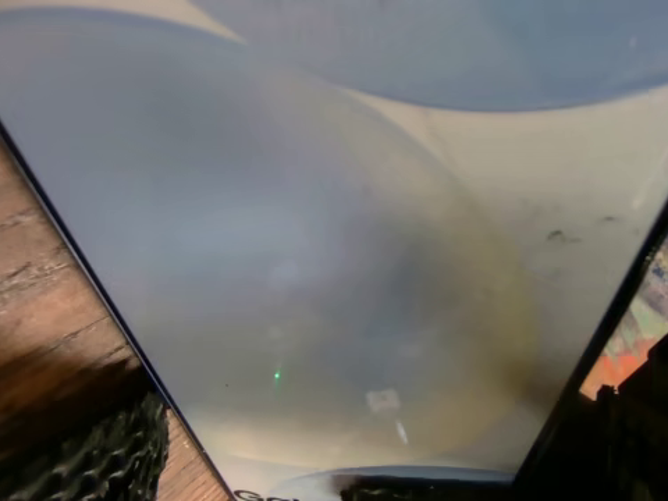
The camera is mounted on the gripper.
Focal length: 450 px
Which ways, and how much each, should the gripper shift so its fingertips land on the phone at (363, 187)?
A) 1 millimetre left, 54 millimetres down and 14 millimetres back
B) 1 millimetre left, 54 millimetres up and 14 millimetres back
B
